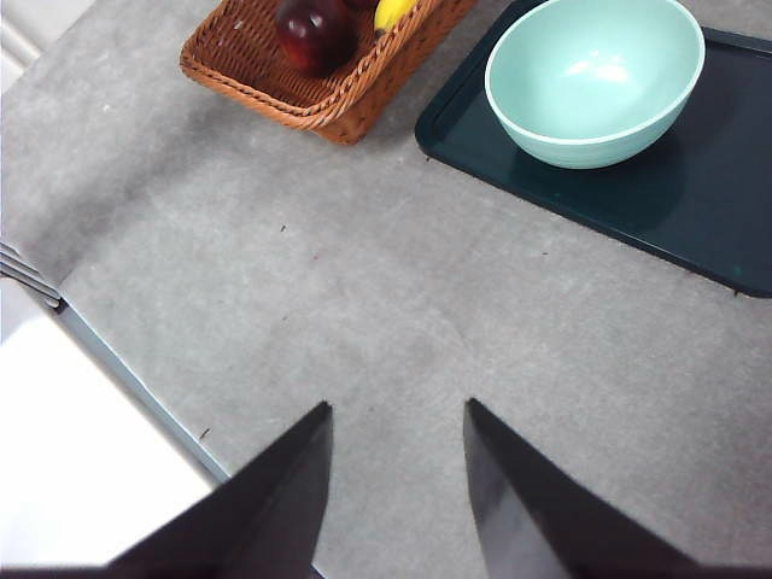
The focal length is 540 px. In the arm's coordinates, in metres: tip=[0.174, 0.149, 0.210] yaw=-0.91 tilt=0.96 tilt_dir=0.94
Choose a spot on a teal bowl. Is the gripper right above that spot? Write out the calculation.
Teal bowl: pixel (591, 79)
Spot straight below the gripper: (529, 525)
Error right in the image ~ 0.076 m
Error up in the image ~ 0.278 m
Image right, in the arm's axes = (cos(yaw), sin(yaw)) = (cos(-0.91), sin(-0.91)) = (0.614, -0.790)
Image up, in the arm's axes = (-sin(yaw), cos(yaw)) = (0.790, 0.614)
Move = error right * image right + error up * image up = 0.076 * (0.614, -0.790) + 0.278 * (0.790, 0.614) = (0.266, 0.111) m
Goal = tip + move = (0.174, 0.149) + (0.266, 0.111) = (0.440, 0.260) m
Length of the move = sqrt(0.266**2 + 0.111**2) = 0.288 m
Lined up (within 0.02 m)? 0.288 >= 0.02, so no
